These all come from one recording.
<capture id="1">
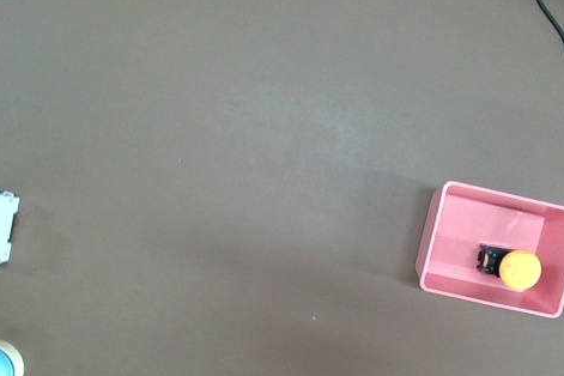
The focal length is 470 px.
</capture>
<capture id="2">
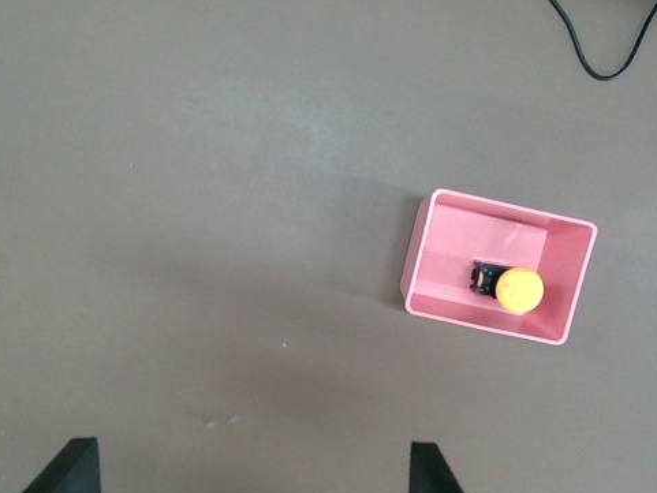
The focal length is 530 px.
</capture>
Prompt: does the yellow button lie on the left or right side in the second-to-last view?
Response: Right

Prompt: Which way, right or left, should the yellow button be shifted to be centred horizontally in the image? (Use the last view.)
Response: Left

